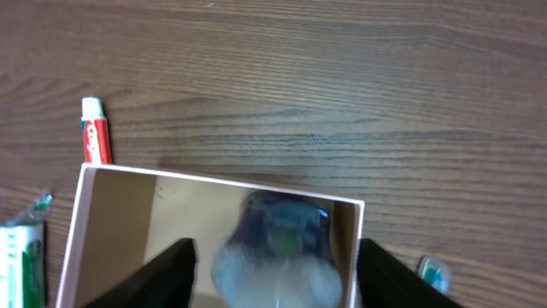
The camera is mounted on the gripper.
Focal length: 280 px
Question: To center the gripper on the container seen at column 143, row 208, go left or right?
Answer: left

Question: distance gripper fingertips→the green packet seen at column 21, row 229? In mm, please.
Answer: 293 mm

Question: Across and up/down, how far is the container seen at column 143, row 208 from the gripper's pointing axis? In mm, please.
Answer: 122 mm to the left and 86 mm down

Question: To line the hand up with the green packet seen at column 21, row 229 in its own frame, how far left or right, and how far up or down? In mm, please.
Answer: 239 mm to the left and 104 mm down

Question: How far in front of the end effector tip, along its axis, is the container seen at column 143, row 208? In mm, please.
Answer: 144 mm

